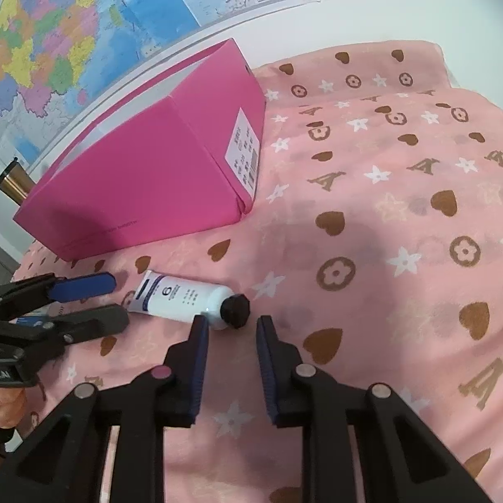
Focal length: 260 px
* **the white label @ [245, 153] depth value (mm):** 190
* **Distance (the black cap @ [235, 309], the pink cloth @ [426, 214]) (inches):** 4.9
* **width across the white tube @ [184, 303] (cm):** 2.5
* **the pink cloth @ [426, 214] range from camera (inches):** 4.6
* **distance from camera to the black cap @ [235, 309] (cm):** 12.5
